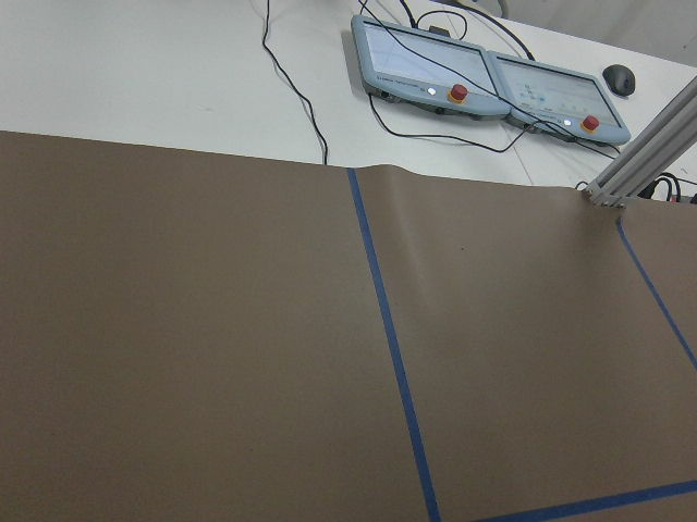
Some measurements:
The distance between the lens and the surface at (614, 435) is 20.1 inches.
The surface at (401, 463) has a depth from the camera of 16.6 inches.
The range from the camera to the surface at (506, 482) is 17.4 inches.
